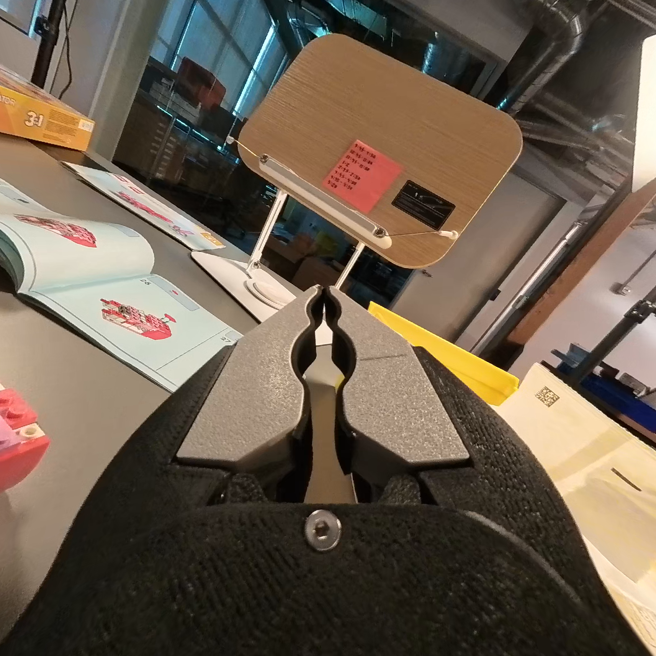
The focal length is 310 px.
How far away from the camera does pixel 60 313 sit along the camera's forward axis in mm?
201

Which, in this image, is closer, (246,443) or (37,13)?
(246,443)

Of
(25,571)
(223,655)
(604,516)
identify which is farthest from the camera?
(604,516)

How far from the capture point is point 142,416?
17.9 centimetres

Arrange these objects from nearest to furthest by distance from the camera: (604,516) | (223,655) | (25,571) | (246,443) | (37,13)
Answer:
(223,655) < (246,443) < (25,571) < (604,516) < (37,13)

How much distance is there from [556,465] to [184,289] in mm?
362

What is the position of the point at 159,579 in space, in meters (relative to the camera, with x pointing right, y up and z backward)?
(-0.025, -0.036, -0.046)

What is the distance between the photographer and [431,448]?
6.8cm

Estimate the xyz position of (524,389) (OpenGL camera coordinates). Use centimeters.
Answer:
(14.4, -4.5, -22.9)

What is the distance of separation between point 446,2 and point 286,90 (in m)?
2.78

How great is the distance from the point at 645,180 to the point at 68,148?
1.03 meters

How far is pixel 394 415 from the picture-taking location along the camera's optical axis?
0.247 feet

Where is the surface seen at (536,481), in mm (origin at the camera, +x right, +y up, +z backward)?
(41, -30, -62)

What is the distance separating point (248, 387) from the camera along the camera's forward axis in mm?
82

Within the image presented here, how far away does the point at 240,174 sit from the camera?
3.71 meters

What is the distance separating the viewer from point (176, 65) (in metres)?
3.57

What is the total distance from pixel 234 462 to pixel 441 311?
13.930ft

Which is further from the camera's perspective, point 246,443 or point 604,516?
point 604,516

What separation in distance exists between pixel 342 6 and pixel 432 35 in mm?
1019

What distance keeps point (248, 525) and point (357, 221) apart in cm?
36.8

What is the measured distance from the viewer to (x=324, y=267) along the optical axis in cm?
301.1

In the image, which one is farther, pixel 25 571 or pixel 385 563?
pixel 25 571

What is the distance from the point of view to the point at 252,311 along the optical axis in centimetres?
38.2
